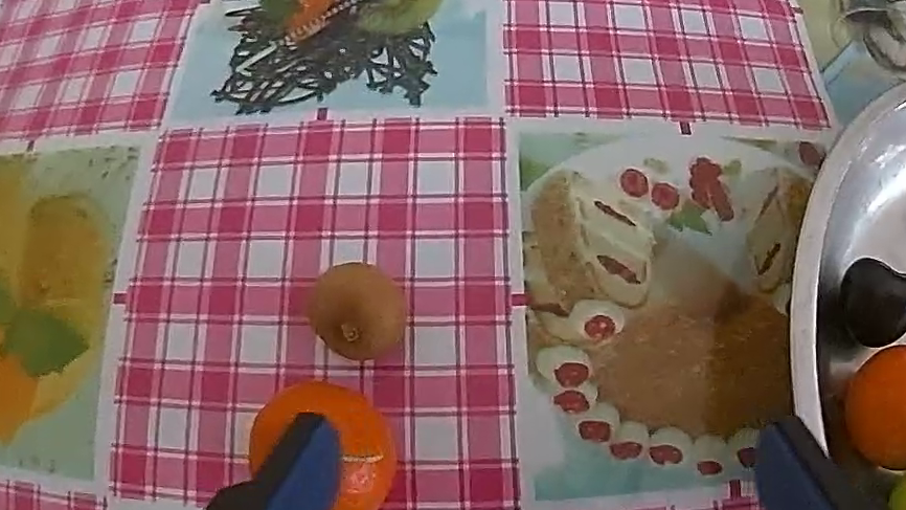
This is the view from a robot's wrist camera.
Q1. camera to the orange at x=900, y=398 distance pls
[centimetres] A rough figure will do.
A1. It's 16cm away.

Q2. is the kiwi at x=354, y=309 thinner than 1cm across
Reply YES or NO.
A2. NO

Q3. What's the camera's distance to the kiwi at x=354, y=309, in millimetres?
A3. 159mm from the camera.

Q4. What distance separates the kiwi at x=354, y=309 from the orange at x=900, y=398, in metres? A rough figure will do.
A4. I get 0.15m.

